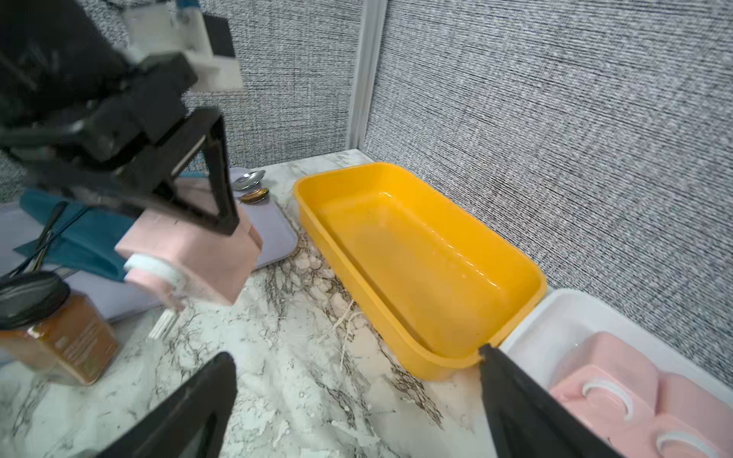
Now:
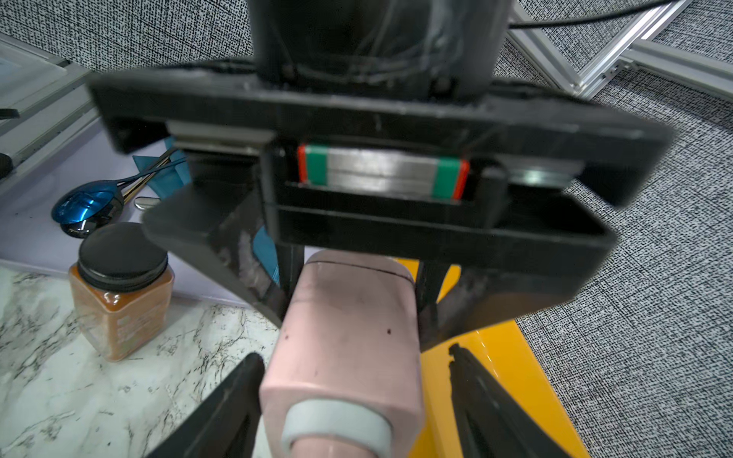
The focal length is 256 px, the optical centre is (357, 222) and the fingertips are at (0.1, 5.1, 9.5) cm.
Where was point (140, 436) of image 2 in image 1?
[142, 410]
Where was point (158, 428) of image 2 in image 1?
[153, 399]
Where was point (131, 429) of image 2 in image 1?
[132, 411]
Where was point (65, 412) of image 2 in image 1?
[69, 431]
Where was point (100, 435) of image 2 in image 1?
[108, 427]
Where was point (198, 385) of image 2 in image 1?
[173, 360]
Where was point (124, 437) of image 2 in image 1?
[129, 417]
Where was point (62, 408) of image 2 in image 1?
[66, 430]
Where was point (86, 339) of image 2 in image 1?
[58, 385]
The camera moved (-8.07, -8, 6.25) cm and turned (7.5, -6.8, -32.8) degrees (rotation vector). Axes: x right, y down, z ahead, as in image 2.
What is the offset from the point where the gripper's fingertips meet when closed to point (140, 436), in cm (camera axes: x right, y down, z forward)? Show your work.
Same point in image 1: (142, 410)
Lens distortion: small
Corrected for the turn = (142, 410) rotated by (-7.5, 6.8, 32.8) degrees = (105, 301)
Parallax in y = 301 - 436 = -135 px
Pixels from centre = 301 - 222 = 79 px
Depth = (focal length * move down - pixels from centre * move ahead) / parallax = (256 * (-8) - 79 * 6.25) / (-135) = (-2048 - 493.75) / (-135) = -2541.75 / (-135) = 18.8 cm
Right of the camera ≈ -15.9 cm
Down from the camera ≈ 14.7 cm
Offset = (right, down, depth) - fingertips = (-15.9, 14.7, 18.8) - (0.1, 5.1, 9.5) = (-16.0, 9.6, 9.3) cm
If I closed now, would that point be between the fingertips? no
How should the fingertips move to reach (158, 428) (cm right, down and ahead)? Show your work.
Same point in image 1: (153, 399)
Lens distortion: small
Corrected for the turn = (153, 399) rotated by (-7.5, 6.8, 32.8) degrees = (119, 298)
Parallax in y = 298 - 428 = -130 px
Pixels from centre = 298 - 222 = 76 px
Depth = (focal length * move down - pixels from centre * move ahead) / parallax = (256 * (-8) - 76 * 6.25) / (-130) = (-2048 - 475) / (-130) = -2523 / (-130) = 19.4 cm
Right of the camera ≈ -15.1 cm
Down from the camera ≈ 14.6 cm
Offset = (right, down, depth) - fingertips = (-15.1, 14.6, 19.4) - (0.1, 5.1, 9.5) = (-15.2, 9.5, 9.9) cm
If I closed now, would that point be between the fingertips? no
